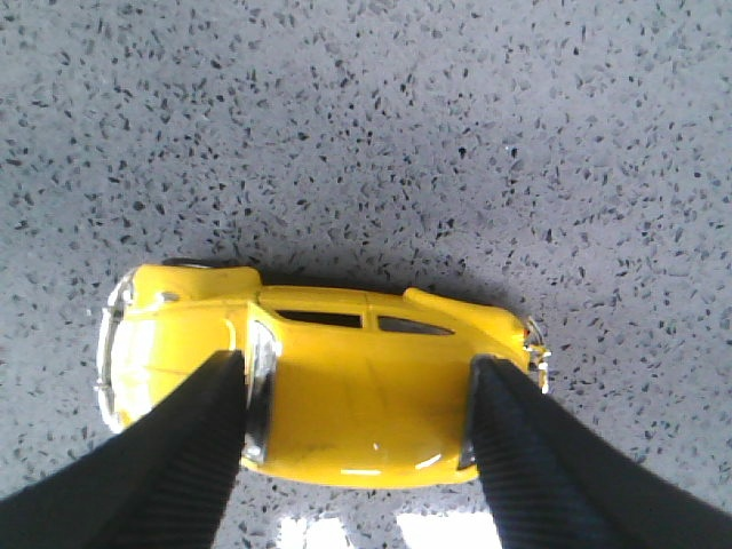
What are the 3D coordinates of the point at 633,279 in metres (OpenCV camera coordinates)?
(0.080, 0.005, 0.167)

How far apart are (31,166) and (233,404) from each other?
0.291 ft

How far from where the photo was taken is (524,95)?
15.8 cm

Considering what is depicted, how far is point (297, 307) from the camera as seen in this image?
0.127 meters

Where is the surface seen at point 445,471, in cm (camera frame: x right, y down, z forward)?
(1.7, 4.2, 11.4)

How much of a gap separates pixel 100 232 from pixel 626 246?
0.481 ft

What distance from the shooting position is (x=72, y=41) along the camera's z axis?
14.3cm

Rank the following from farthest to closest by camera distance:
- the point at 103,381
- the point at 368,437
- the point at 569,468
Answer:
the point at 103,381 → the point at 368,437 → the point at 569,468

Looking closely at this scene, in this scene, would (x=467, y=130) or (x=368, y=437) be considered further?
(x=467, y=130)

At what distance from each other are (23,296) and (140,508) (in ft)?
0.346

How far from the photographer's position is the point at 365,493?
162mm

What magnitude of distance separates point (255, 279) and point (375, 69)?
65mm

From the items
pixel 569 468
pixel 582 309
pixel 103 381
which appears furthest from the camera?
pixel 582 309

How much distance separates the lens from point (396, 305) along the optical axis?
13.5cm

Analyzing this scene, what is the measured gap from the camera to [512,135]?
0.159 m

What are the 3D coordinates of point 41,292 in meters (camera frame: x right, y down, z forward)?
(-0.083, 0.008, 0.147)

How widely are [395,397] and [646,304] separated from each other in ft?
0.317

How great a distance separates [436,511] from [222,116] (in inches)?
4.99

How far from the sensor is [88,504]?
0.207 feet

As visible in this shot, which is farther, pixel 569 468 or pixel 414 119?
pixel 414 119

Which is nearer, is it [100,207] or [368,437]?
[368,437]

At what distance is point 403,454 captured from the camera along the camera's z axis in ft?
0.363

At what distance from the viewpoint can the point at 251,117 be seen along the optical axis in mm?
150
